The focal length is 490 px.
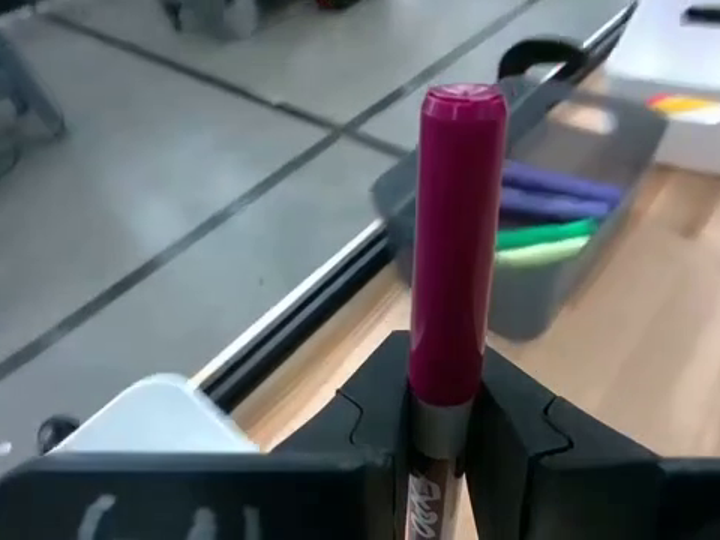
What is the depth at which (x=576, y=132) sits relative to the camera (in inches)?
15.54

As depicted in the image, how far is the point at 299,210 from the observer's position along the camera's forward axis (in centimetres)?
189.7

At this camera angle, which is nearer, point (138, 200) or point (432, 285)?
point (432, 285)

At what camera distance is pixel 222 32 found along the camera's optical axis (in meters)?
3.38

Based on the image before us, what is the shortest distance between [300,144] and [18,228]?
4.050ft

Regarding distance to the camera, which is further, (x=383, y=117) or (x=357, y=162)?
(x=383, y=117)

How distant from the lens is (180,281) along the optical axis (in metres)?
1.73

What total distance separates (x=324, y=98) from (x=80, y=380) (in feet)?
5.62

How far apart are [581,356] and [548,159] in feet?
0.65

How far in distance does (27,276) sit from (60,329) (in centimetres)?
38.4

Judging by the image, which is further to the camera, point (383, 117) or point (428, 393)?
point (383, 117)

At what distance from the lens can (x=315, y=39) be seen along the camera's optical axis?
3077 mm

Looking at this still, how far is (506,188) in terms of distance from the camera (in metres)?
0.42

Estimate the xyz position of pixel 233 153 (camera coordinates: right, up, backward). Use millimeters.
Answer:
(-575, 533, -2272)

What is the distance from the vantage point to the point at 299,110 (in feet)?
8.09

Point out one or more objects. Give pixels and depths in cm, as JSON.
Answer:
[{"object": "marker", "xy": [452, 248], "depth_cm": 6.4}, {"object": "grey bin", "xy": [590, 167], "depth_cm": 39.6}]

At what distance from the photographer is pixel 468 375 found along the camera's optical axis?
2.96 inches

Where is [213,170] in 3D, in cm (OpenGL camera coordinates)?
(-64.3, 44.2, -220.5)
